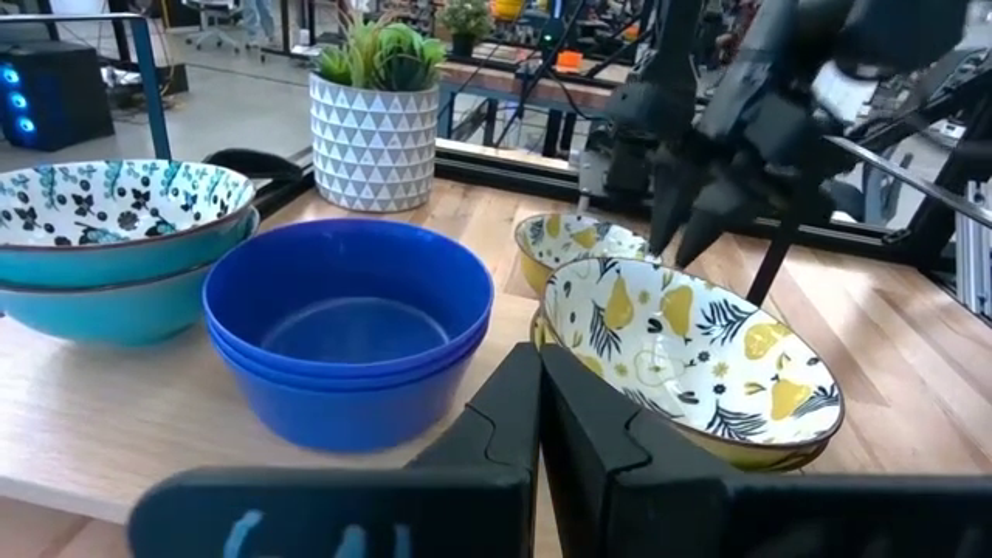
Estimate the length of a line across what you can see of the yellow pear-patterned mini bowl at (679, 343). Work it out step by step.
Actual span ≈ 11.9 cm
Edge pixels: (563, 265), (827, 442)
Span in the image = √((827 − 563)² + (442 − 265)²) = 318 px
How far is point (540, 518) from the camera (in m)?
0.221
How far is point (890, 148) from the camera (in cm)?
58.2
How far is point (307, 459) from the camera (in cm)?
20.6
